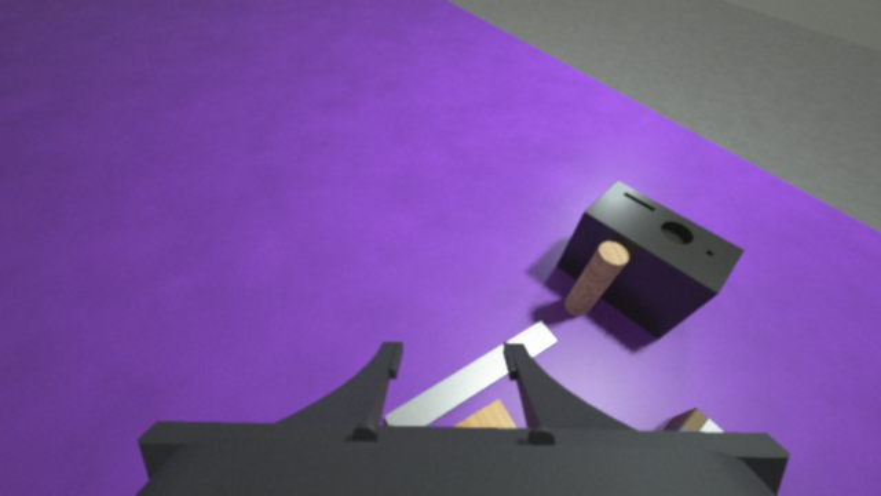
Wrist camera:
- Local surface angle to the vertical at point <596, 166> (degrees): 90
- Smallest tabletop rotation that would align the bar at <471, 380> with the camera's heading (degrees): 56
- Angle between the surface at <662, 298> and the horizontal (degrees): 90
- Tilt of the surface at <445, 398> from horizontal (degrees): 0
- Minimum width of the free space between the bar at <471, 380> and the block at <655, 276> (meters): 0.06
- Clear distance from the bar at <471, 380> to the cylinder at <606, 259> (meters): 0.03
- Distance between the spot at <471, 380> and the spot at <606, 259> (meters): 0.12
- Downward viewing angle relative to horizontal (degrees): 52
